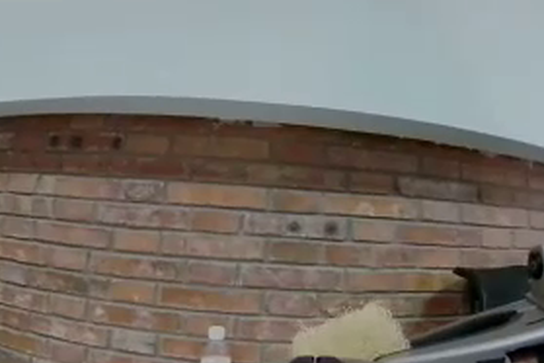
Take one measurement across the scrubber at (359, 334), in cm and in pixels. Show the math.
True size ≈ 6.5 cm
Endpoints: (295, 356), (399, 322)
Size in the image = √((399 − 295)² + (356 − 322)²) = 109 px
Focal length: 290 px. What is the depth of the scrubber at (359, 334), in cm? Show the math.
Depth = focal length × true size ÷ size in the image = 290 × 6.5 ÷ 109 = 17.3 cm
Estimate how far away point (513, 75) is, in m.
0.615
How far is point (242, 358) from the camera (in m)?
0.613
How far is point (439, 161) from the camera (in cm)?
73.1
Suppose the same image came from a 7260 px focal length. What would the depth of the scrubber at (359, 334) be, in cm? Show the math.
Depth = focal length × true size ÷ size in the image = 7260 × 6.5 ÷ 109 = 432.9 cm
